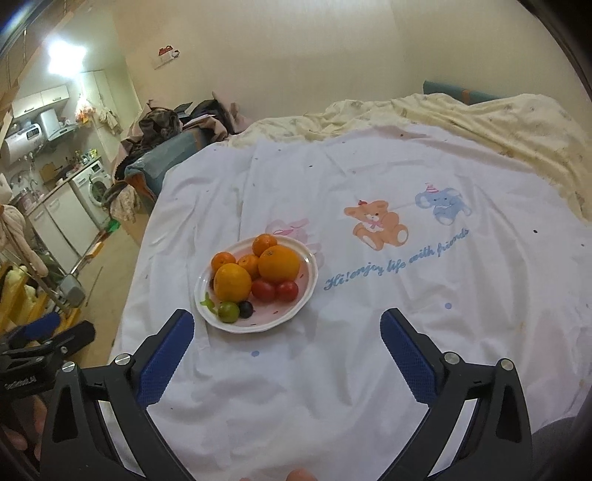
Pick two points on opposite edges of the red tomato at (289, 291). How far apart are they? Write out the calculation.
True span ≈ 3.3 cm
Opposite edges: (275, 291), (298, 291)
Apparent span = 298 − 275 = 23 px
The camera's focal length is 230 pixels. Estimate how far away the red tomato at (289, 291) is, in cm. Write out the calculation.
Distance from the camera = focal length × true span / apparent span = 230 × 3.3 / 23 = 33.0 cm
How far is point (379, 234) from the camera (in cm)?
37.0
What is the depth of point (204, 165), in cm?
68.5
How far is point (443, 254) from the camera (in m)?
0.297
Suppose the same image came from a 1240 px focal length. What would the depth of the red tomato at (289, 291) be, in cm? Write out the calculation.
Distance from the camera = focal length × true span / apparent span = 1240 × 3.3 / 23 = 177.9 cm
